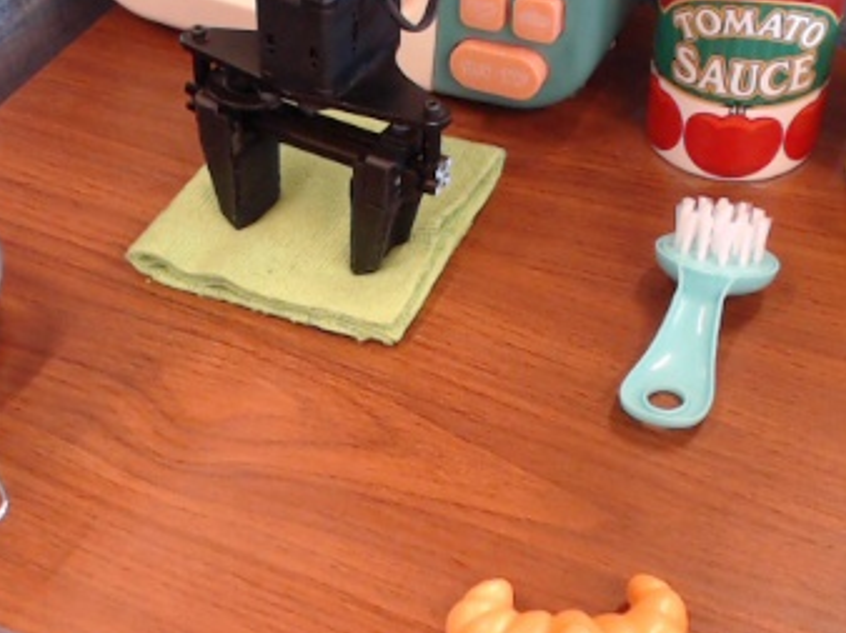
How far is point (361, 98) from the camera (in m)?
0.48
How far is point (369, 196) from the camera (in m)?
0.50
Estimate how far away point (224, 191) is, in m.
0.54
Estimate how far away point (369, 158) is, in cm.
49.2
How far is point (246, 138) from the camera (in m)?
0.53
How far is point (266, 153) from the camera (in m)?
0.54
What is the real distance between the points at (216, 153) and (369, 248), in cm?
6.4
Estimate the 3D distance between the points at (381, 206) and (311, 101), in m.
0.04
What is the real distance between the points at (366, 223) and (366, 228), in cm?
0.2
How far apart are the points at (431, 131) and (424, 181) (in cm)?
1.8
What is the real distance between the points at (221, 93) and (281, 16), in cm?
4.8
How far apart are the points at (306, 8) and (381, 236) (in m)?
0.08
